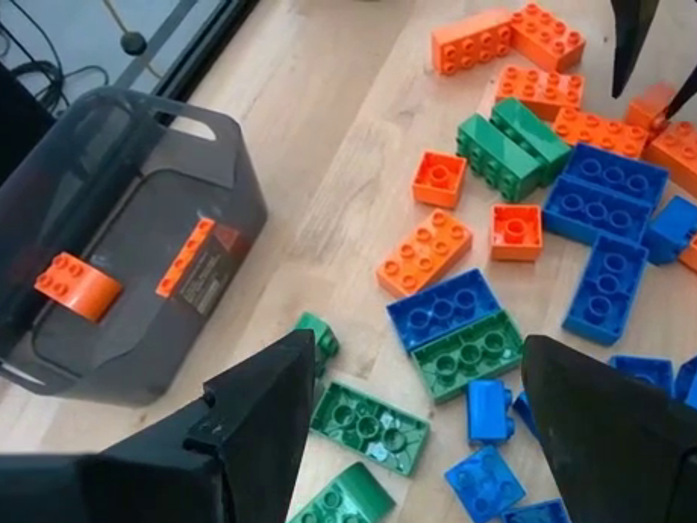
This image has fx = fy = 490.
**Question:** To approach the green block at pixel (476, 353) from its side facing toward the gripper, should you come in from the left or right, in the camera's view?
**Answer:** Left.

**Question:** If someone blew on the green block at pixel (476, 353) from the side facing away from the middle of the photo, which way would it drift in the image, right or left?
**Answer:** Left.

